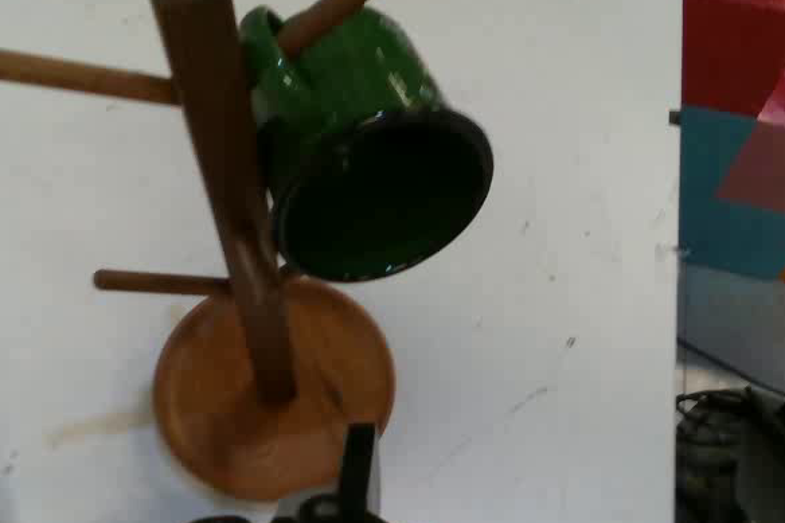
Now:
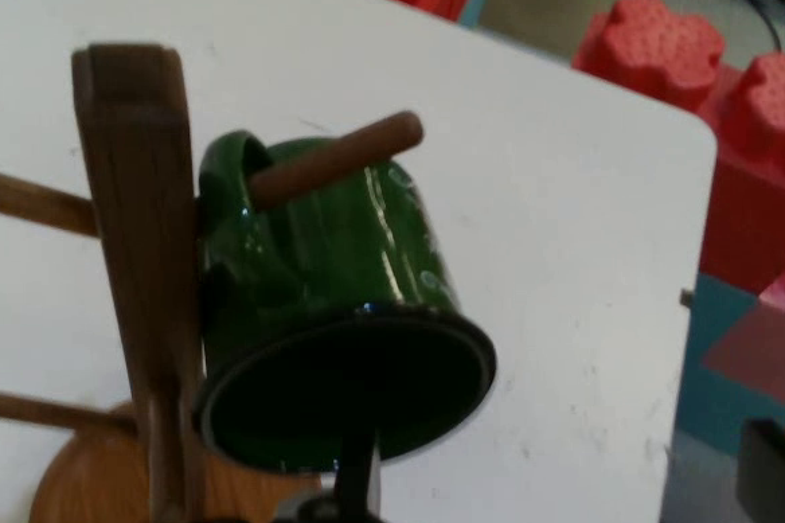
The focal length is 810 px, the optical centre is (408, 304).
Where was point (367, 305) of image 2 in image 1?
[380, 113]
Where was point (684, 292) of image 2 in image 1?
[672, 113]
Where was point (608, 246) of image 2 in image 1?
[595, 87]
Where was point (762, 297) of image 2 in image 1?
[761, 118]
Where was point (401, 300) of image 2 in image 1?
[406, 105]
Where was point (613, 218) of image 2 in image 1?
[595, 61]
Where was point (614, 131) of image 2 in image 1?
out of view
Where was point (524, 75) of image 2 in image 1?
out of view
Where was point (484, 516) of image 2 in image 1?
[525, 334]
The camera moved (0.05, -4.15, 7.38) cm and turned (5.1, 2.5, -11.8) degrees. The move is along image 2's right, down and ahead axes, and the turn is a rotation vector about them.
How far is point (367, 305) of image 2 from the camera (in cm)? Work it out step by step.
Match in image 1: (380, 113)
Lens distortion: small
Corrected for the turn = (380, 113) rotated by (-5.1, -2.5, 11.8) degrees = (377, 182)
Parallax in y = 182 - 305 = -123 px
Pixels from centre = 182 - 304 = -122 px
Depth = (focal length · move down - pixels from centre · move ahead) / parallax = (810 · (-4.15) - (-122) · 7.38) / (-123) = (-3361.5 - (-900.36)) / (-123) = -2461.14 / (-123) = 20.0 cm
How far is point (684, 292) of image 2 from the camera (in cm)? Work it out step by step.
Match in image 1: (672, 113)
Lens distortion: small
Corrected for the turn = (672, 113) rotated by (-5.1, -2.5, 11.8) degrees = (655, 242)
Parallax in y = 242 - 292 = -50 px
Pixels from centre = 242 - 304 = -62 px
Depth = (focal length · move down - pixels from centre · move ahead) / parallax = (810 · (-4.15) - (-62) · 7.38) / (-50) = (-3361.5 - (-457.56)) / (-50) = -2903.94 / (-50) = 58.1 cm
